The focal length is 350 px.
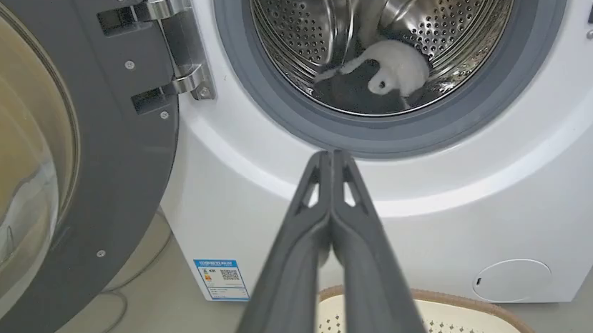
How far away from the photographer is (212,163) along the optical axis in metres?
0.45

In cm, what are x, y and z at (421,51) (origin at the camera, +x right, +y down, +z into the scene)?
(25.5, -23.7, 68.4)

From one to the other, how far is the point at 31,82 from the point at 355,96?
0.45 m

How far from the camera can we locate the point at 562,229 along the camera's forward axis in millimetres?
429

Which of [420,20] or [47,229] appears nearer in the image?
[47,229]

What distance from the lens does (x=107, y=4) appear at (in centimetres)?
29.0

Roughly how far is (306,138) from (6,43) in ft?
0.92

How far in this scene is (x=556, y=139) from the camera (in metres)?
0.36

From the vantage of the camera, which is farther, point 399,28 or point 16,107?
point 399,28

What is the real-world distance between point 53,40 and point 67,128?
7.1 centimetres

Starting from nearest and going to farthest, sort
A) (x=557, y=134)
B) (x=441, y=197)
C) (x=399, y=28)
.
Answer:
1. (x=557, y=134)
2. (x=441, y=197)
3. (x=399, y=28)

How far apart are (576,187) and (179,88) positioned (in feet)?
1.54

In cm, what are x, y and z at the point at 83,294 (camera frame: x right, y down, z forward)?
(-21.7, 13.1, 39.0)

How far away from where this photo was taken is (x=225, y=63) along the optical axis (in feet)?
1.27

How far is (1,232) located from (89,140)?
10.2 centimetres

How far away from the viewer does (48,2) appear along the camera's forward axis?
26.8 centimetres

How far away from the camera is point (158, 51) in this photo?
1.085 ft

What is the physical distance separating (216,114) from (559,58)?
15.05 inches

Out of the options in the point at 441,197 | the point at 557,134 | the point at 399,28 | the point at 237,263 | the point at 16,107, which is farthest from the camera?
the point at 399,28

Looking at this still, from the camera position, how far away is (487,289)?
0.53 meters

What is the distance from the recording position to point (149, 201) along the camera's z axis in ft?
1.28

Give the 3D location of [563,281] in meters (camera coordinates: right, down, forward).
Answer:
(0.404, 0.178, 0.496)
